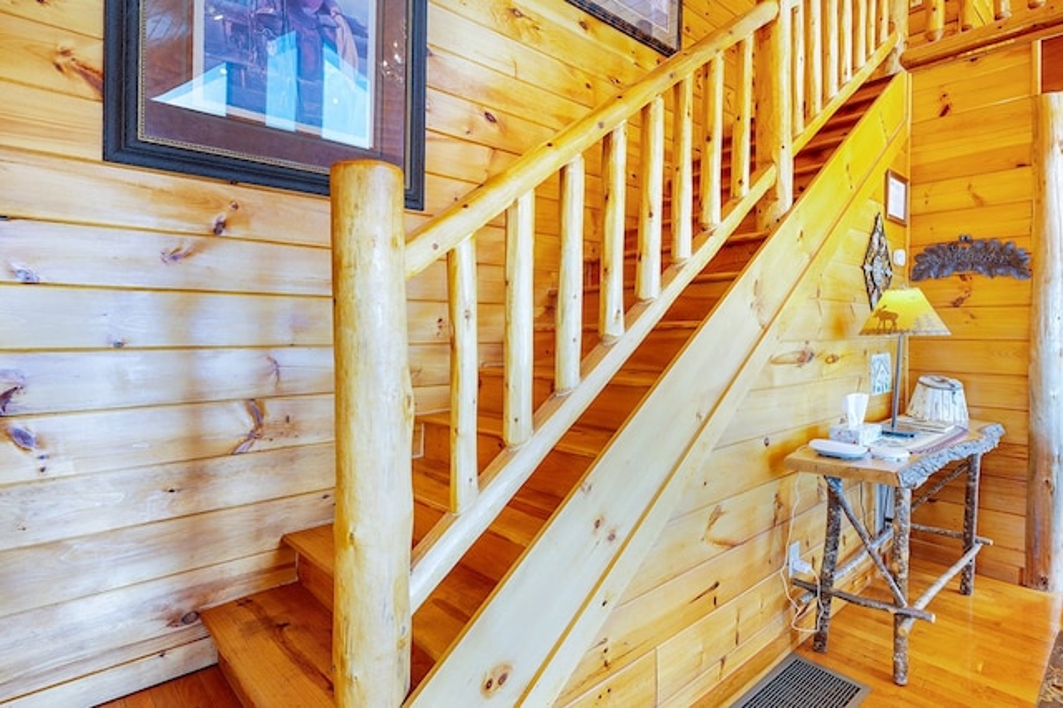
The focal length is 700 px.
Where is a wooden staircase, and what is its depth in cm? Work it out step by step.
Position in the image: (301, 607)
Edge pixels: (241, 697), (879, 88)
Size in the image = √((879 - 241)² + (697 - 88)²) = 882 px
Real size ≈ 291.5 cm
Distance = focal length × real size / size in the image = 700 × 291.5 / 882 = 231.3 cm
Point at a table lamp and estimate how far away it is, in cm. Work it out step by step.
Position in the image: (902, 324)
Edge pixels: (892, 434), (907, 288)
Size in the image = √((907 - 892)² + (434 - 288)²) = 147 px
Real size ≈ 63.5 cm
Distance = focal length × real size / size in the image = 700 × 63.5 / 147 = 302.4 cm
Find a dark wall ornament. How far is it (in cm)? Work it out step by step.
Position in the image: (972, 260)
Edge pixels: (912, 265), (1028, 258)
Size in the image = √((1028 - 912)² + (265 - 258)²) = 116 px
Real size ≈ 63.7 cm
Distance = focal length × real size / size in the image = 700 × 63.7 / 116 = 384.4 cm
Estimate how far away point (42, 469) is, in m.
2.141
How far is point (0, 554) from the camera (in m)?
2.088
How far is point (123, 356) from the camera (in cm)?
225.8
